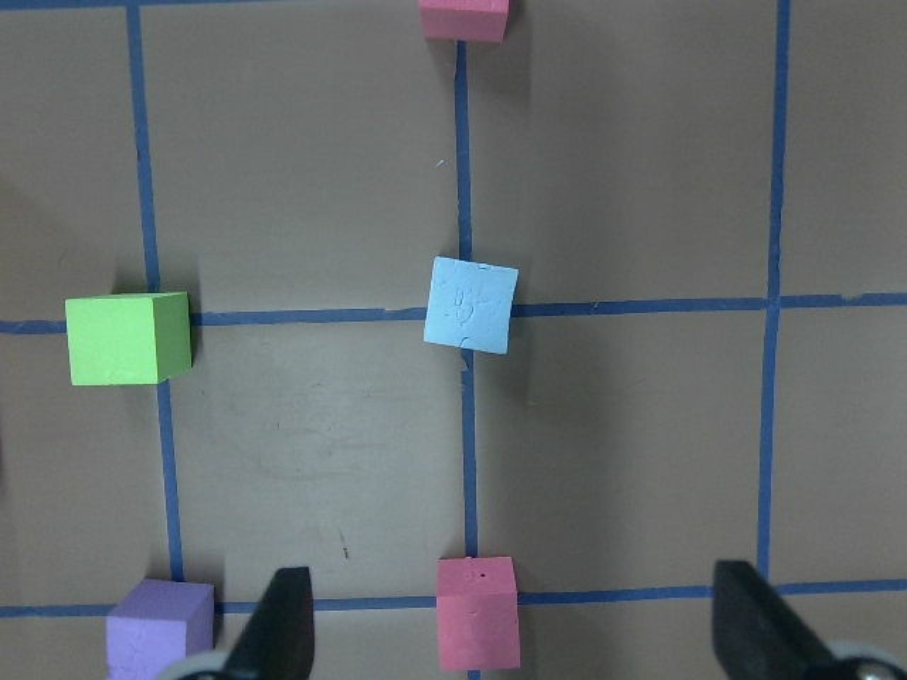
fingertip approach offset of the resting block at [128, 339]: 29.9 centimeters
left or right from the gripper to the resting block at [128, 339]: left
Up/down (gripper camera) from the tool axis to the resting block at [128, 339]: up
